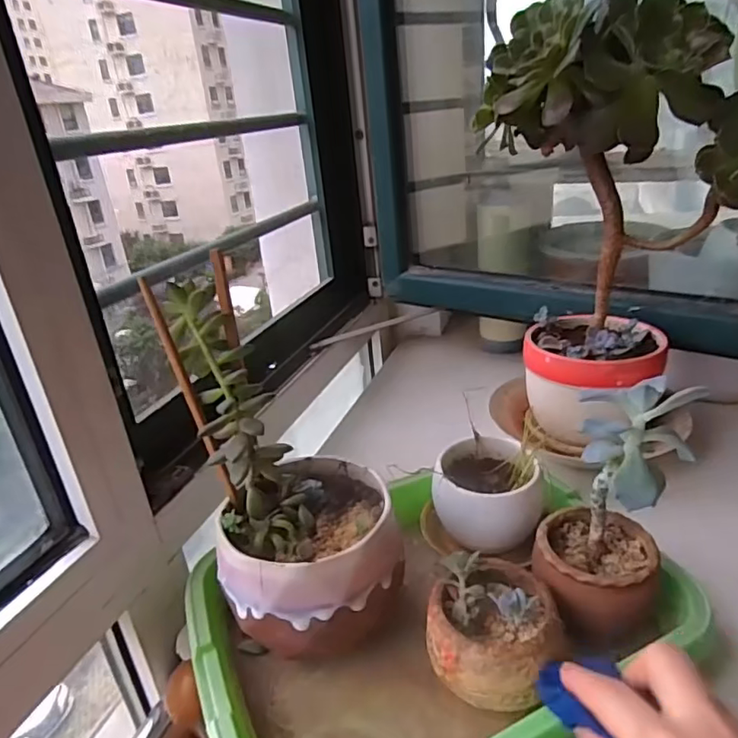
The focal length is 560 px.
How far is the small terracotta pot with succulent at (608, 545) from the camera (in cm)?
36.9
